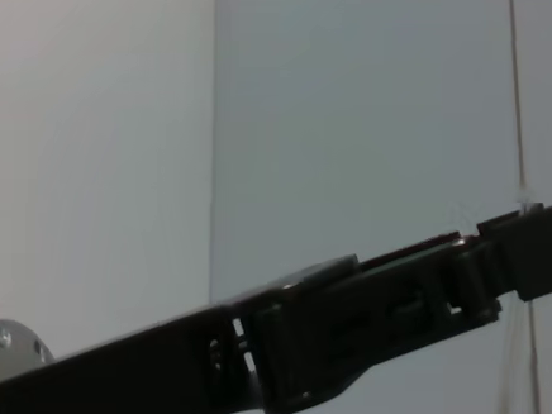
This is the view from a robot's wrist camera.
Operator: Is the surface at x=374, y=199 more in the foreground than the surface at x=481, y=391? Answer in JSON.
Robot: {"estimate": false}
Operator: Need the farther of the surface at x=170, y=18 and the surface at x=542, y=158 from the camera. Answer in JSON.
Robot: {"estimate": "surface at x=170, y=18"}
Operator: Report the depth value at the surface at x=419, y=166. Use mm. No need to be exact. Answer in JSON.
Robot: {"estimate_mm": 646}
